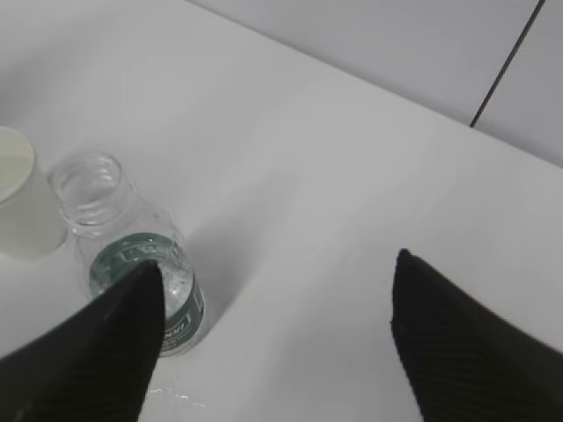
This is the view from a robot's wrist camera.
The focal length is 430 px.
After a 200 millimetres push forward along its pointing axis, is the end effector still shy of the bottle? No
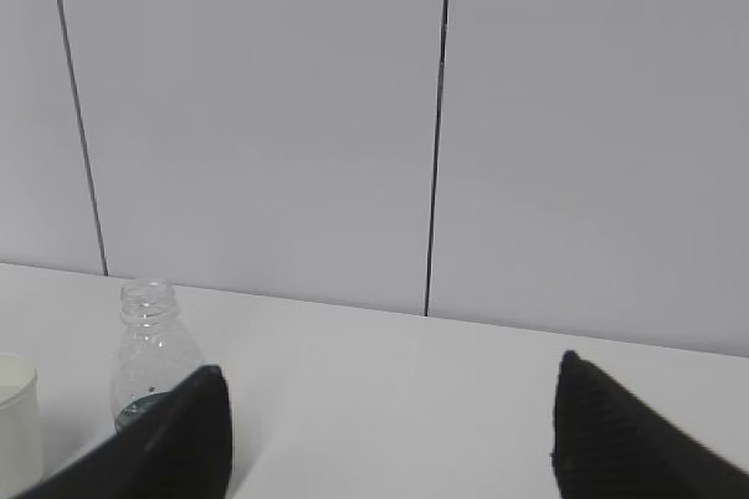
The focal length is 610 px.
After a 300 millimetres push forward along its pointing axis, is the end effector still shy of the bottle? No
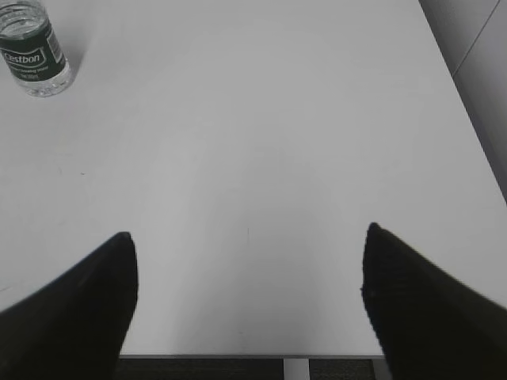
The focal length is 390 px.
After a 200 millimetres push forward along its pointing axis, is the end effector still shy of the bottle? Yes
